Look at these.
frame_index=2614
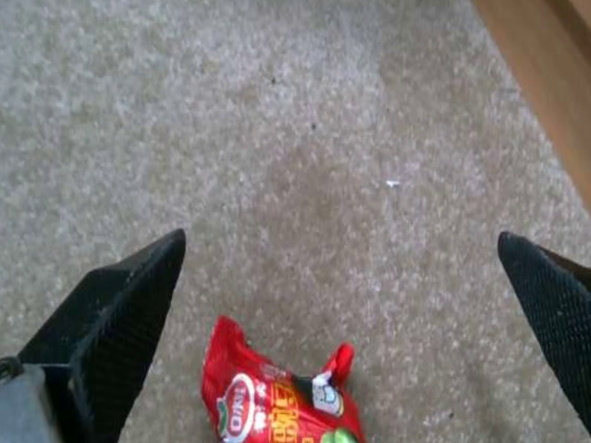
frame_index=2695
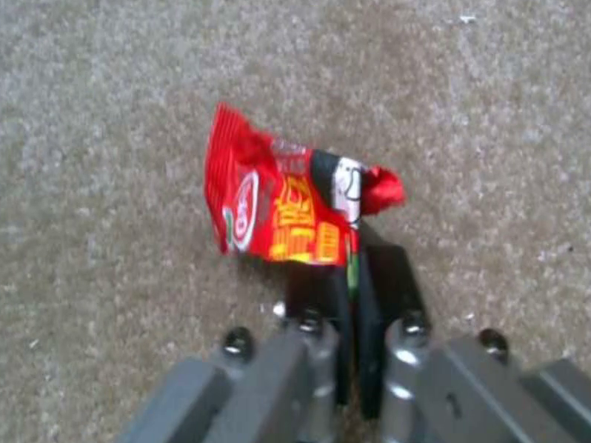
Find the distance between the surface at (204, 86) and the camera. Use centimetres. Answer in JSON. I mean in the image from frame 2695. {"estimate_cm": 15.5}
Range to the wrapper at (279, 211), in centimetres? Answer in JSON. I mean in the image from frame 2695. {"estimate_cm": 11.1}
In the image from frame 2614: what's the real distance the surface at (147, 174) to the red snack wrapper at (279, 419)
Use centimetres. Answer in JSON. {"estimate_cm": 12.0}
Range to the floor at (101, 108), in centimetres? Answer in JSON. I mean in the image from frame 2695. {"estimate_cm": 14.8}
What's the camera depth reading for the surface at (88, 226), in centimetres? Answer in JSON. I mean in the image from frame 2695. {"estimate_cm": 12.8}
